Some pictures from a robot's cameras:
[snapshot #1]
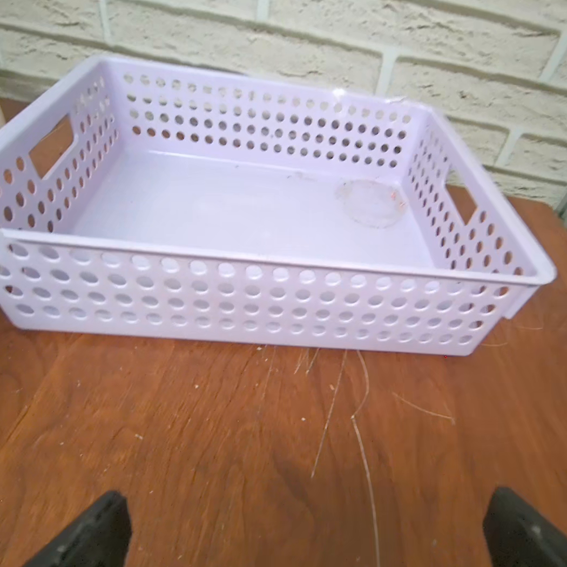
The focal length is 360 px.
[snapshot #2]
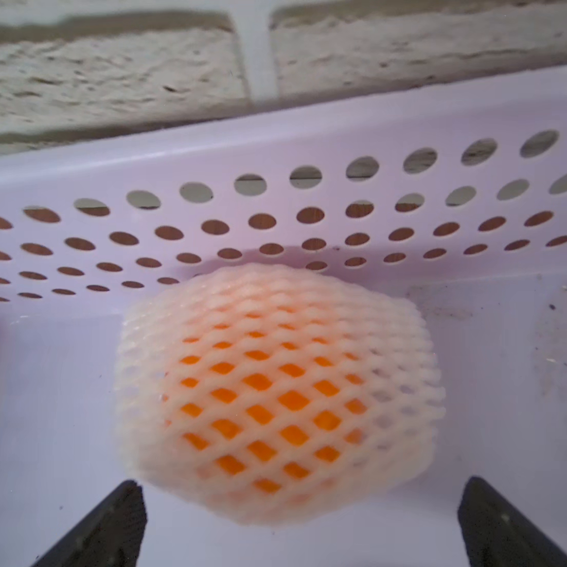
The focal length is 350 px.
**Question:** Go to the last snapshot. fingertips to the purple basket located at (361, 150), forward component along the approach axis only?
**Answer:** 4.2 cm

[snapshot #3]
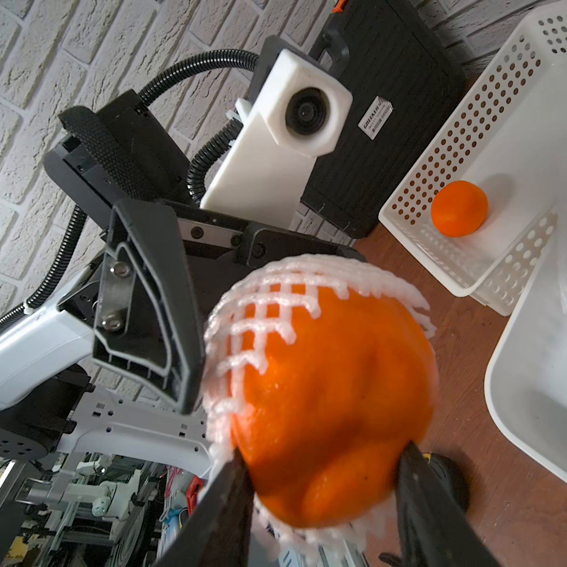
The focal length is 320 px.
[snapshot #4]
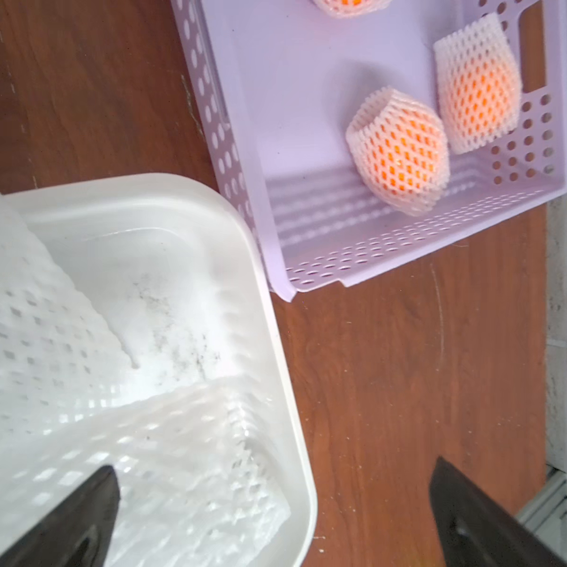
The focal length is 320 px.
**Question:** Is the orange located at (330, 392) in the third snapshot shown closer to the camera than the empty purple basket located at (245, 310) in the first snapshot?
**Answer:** Yes

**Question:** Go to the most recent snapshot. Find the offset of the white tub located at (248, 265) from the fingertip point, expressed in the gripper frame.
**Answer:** Left by 1.6 cm, then up by 1.9 cm, then forward by 10.5 cm

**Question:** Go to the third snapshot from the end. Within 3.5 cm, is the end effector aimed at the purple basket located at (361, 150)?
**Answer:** No

